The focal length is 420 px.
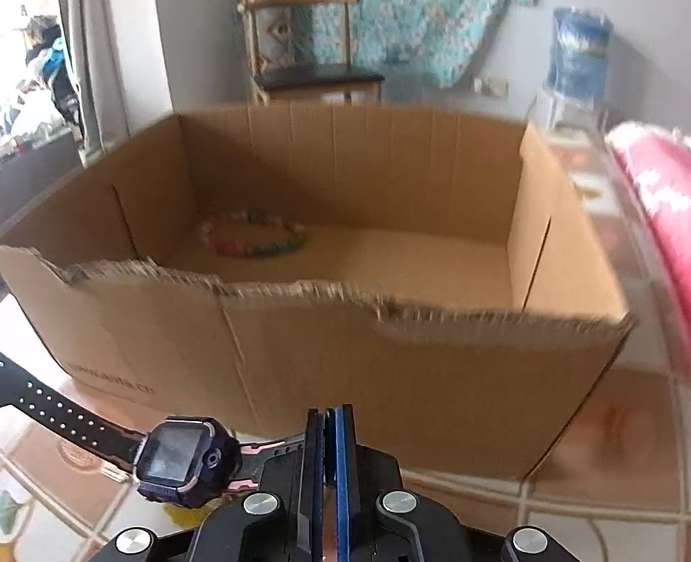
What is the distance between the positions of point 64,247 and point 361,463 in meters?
0.240

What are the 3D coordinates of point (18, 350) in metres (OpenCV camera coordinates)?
(-0.277, 0.052, 0.266)

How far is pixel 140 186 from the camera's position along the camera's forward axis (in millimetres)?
298

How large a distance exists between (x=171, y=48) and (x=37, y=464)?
1670mm

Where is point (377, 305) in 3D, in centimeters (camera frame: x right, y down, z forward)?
(1.0, 0.8, 13.2)

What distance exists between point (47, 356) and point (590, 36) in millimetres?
1820

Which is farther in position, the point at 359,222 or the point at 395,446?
the point at 359,222

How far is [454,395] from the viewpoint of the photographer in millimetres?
154

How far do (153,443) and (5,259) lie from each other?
134 millimetres

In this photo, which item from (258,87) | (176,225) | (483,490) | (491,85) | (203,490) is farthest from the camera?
(491,85)

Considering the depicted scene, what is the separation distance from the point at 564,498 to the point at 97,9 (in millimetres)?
1958

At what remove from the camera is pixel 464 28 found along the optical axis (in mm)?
1531

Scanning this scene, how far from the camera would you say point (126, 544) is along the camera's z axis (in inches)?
2.26

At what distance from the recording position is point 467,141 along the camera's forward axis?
0.987ft

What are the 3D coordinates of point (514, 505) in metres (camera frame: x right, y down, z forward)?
(0.088, 0.113, 0.176)

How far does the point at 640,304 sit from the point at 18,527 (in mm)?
464

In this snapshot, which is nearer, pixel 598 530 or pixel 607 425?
pixel 598 530

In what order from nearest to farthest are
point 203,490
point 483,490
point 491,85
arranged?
point 203,490
point 483,490
point 491,85

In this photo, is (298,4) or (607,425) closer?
(607,425)

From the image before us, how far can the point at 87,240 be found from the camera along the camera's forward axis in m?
0.247

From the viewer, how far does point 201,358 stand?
178 millimetres

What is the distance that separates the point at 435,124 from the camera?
30.0 cm

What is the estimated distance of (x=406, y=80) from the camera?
1745mm
